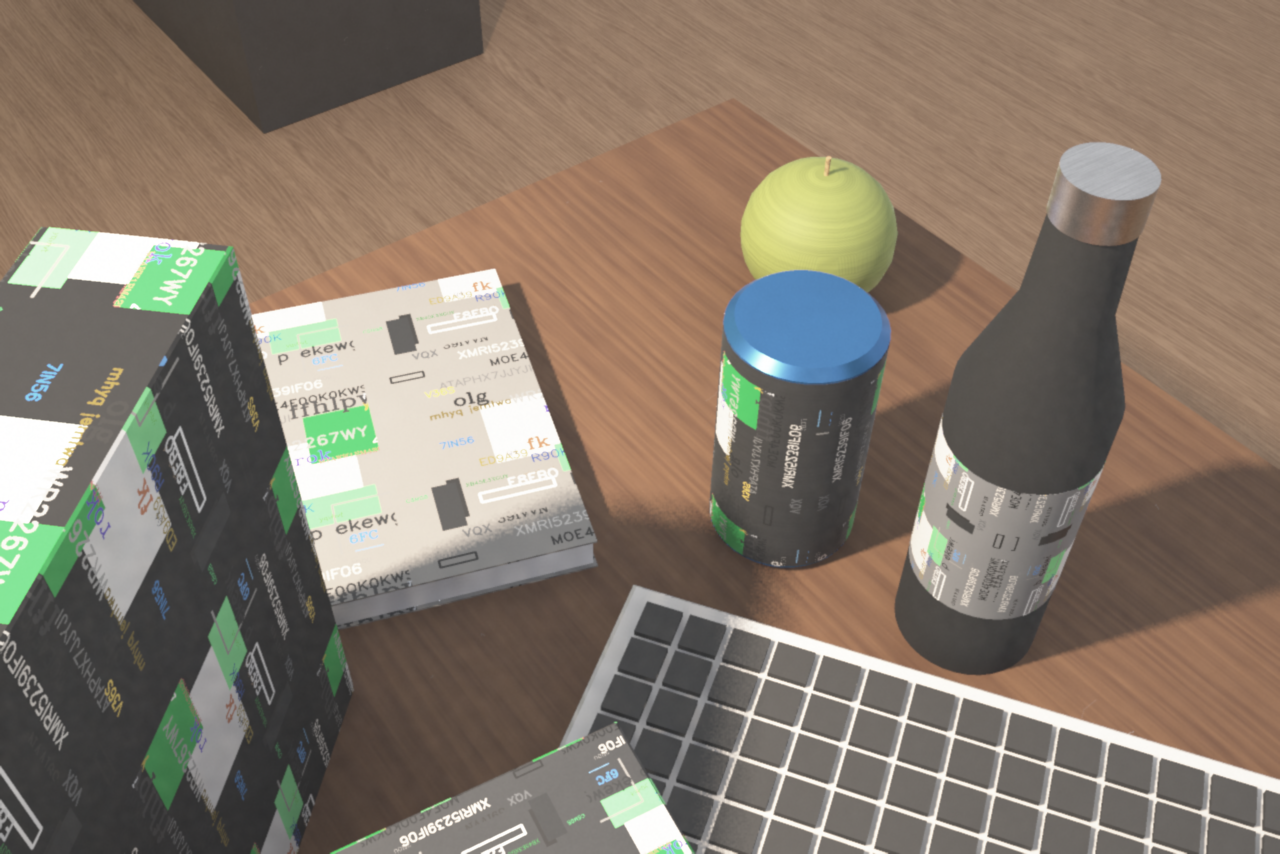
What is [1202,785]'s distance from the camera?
487mm

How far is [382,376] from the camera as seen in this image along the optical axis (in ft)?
2.075

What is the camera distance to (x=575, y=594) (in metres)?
0.566

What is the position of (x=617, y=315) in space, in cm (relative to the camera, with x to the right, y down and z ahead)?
(-1.2, -6.0, 69.3)

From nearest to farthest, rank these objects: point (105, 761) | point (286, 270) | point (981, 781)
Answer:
point (105, 761) → point (981, 781) → point (286, 270)

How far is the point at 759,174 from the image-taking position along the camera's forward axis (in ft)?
2.569

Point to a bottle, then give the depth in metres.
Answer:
(1027, 426), 0.438 metres

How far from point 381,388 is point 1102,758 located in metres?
0.360

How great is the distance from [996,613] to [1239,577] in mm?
144

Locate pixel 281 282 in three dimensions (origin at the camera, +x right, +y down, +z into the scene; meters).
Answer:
(-0.545, -0.220, 1.970)

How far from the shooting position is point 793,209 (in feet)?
2.123

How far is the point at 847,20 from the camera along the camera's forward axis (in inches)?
99.78

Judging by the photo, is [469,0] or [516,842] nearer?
[516,842]

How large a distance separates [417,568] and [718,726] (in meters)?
0.146

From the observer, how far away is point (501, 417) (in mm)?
614

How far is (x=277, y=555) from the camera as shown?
426 millimetres

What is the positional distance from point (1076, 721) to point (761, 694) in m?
0.124

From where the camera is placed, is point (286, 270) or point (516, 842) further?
point (286, 270)
